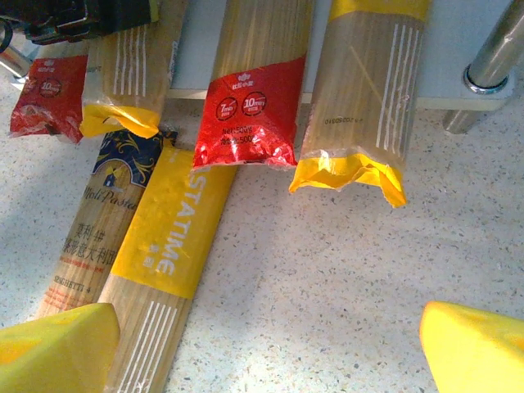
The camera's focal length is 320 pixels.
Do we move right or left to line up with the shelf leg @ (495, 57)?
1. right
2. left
1
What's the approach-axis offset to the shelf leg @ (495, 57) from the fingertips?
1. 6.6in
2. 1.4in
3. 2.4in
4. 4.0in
1
